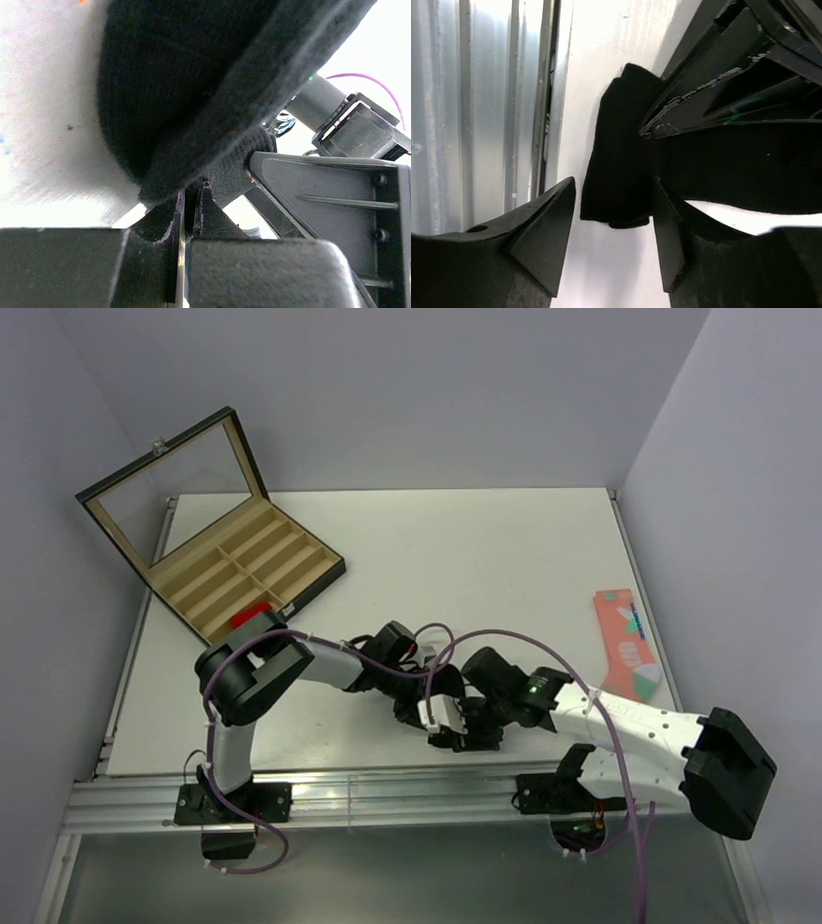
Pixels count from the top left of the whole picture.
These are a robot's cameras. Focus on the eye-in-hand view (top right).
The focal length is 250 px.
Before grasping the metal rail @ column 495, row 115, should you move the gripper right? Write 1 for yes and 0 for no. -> 0
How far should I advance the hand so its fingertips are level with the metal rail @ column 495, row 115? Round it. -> 4 cm in the pointing direction.
